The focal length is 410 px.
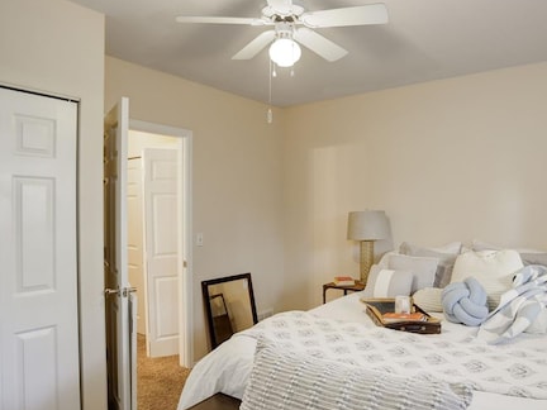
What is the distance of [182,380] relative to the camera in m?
3.52

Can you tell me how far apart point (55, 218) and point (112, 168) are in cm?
50

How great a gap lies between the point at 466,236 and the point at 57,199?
292cm

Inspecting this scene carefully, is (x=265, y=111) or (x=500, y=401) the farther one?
(x=265, y=111)

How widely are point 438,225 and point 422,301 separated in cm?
102

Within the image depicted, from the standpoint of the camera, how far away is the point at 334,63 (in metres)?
3.12

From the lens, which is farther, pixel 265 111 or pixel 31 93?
pixel 265 111

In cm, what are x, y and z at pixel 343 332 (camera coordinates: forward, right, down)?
(213, 38, 67)

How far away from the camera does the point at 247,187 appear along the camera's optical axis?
4.21m

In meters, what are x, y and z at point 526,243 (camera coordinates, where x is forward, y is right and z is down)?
(2.95, 1.96, 0.30)

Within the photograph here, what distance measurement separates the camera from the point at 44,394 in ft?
7.44

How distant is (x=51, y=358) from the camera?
7.55 feet

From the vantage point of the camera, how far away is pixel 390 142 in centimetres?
374

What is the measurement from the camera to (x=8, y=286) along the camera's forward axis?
85.7 inches

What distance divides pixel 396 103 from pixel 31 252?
119 inches

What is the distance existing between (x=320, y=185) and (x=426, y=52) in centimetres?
179

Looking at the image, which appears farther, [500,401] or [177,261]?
[177,261]

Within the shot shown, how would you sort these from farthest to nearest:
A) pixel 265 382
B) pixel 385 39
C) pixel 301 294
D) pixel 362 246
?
pixel 301 294, pixel 362 246, pixel 385 39, pixel 265 382

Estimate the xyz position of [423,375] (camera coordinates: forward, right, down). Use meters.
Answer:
(1.54, 0.59, 0.67)

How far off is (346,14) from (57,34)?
5.12 ft

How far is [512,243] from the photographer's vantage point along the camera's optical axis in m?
3.01

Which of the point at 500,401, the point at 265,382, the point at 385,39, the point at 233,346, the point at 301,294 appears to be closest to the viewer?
the point at 500,401

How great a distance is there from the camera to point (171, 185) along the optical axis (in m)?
4.33
